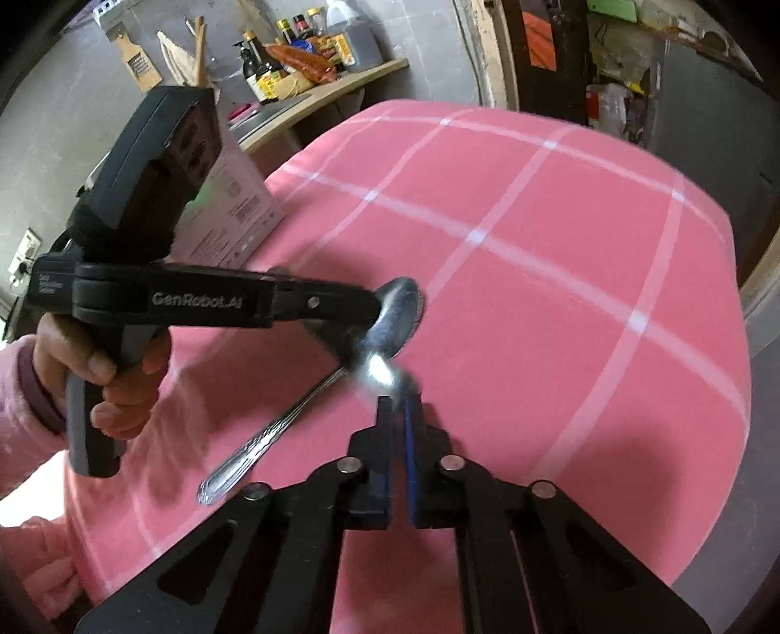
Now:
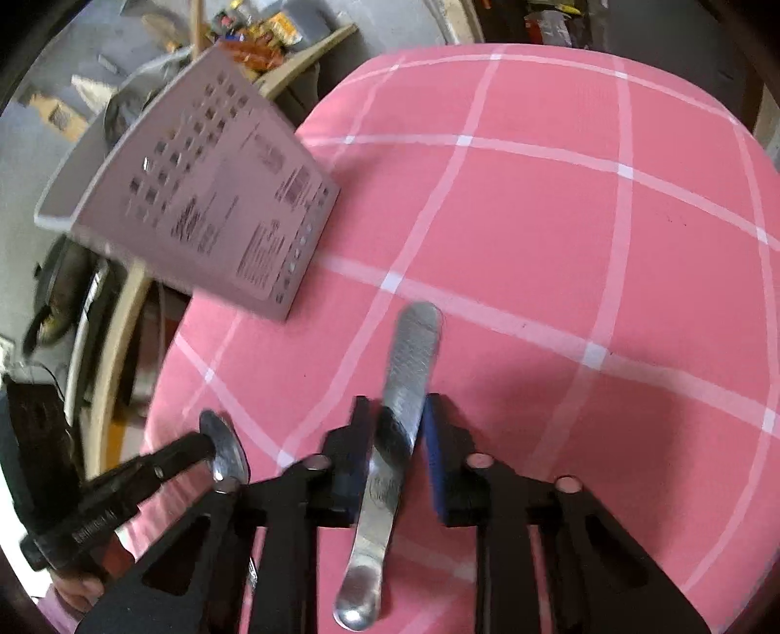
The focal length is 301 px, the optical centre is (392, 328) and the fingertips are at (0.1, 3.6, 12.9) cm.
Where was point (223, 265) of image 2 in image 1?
[179, 249]
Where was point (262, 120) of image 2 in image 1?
[230, 161]
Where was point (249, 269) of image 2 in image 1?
[198, 257]
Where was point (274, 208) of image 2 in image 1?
[225, 221]
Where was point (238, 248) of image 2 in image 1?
[192, 243]
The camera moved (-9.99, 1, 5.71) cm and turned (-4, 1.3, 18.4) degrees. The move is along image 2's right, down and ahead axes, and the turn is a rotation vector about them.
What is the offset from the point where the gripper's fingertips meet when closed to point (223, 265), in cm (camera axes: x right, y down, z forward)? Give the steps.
In image 1: (179, 249)
Lens distortion: too large to triangulate
Depth ≈ 12.2 cm
Right of the camera ≈ -7.9 cm
Down from the camera ≈ -3.0 cm
Offset = (right, down, depth) − fingertips = (-7.9, -3.0, 12.2) − (0.1, 3.6, 12.9) = (-8.0, -6.6, -0.7) cm
Would the fingertips close on that exact spot? no
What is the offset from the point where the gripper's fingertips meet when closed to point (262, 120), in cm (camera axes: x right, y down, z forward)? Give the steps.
In image 1: (230, 161)
Lens distortion: too large to triangulate
Depth ≈ 11.4 cm
Right of the camera ≈ -6.5 cm
Down from the camera ≈ -10.5 cm
Offset = (right, down, depth) − fingertips = (-6.5, -10.5, 11.4) − (0.1, 3.6, 12.9) = (-6.6, -14.1, -1.5) cm
Would the fingertips close on that exact spot? no
